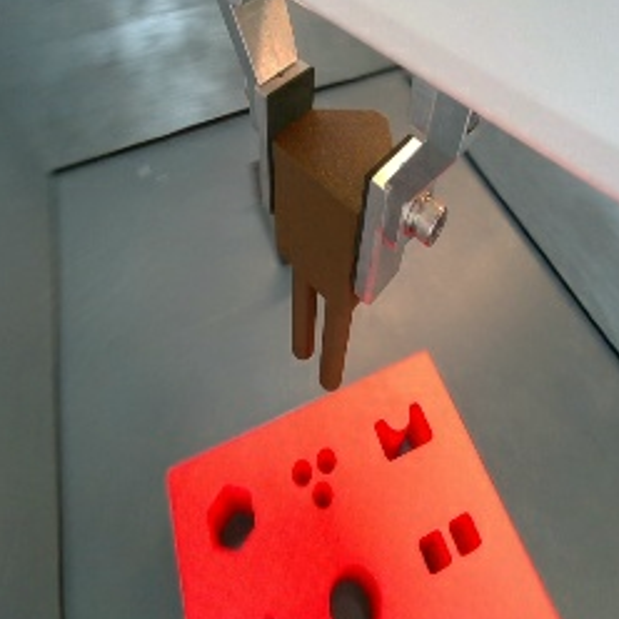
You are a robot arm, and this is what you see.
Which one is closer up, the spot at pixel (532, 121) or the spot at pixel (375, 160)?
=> Closer: the spot at pixel (532, 121)
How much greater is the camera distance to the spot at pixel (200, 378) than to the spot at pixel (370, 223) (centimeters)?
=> Roughly 28 centimetres farther from the camera.
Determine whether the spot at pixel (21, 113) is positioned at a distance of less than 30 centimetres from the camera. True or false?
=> false
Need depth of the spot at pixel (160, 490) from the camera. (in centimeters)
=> Close to 34 centimetres.
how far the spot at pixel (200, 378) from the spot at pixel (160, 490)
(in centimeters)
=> Approximately 9 centimetres.
